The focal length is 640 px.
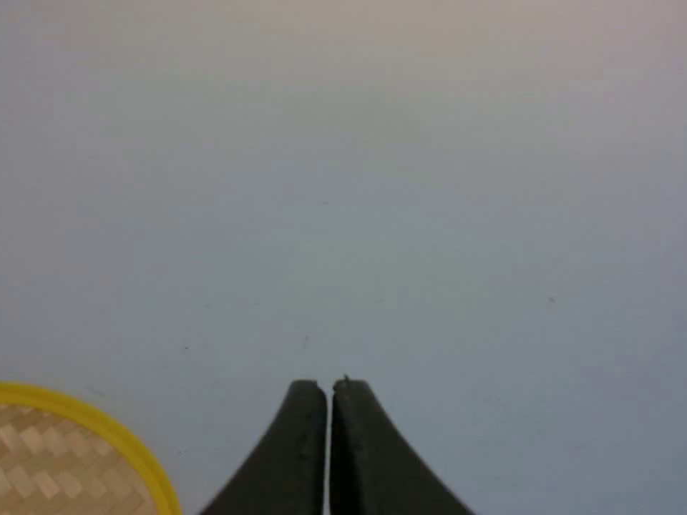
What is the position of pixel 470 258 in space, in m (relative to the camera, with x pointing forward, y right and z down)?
(0.627, 0.122, 0.001)

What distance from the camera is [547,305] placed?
637 millimetres

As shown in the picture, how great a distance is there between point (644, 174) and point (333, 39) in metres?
0.32

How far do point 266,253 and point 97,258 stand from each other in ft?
0.52

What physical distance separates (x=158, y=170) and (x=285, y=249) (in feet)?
0.45

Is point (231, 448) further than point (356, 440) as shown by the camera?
Yes

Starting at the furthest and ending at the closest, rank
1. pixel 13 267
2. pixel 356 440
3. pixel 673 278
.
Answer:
pixel 673 278, pixel 13 267, pixel 356 440

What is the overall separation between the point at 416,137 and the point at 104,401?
390 millimetres

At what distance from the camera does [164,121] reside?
23.24 inches

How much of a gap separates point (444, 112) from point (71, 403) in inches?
17.18

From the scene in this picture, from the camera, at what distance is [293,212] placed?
0.61m

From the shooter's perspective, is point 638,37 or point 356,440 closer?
point 356,440

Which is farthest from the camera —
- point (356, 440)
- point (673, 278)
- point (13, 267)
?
point (673, 278)

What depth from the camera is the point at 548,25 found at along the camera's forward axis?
0.61m

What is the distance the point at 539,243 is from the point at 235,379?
0.32 m

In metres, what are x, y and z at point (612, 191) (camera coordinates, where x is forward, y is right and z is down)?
(0.632, 0.258, -0.063)

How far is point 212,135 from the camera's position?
0.59 metres

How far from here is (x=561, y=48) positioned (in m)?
0.62

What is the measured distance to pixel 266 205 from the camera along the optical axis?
60.5cm

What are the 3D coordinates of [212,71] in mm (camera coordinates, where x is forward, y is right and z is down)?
(592, -120, -170)

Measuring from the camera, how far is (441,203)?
62.0 cm

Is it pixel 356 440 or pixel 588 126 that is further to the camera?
pixel 588 126

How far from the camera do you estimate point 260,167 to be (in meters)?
0.60
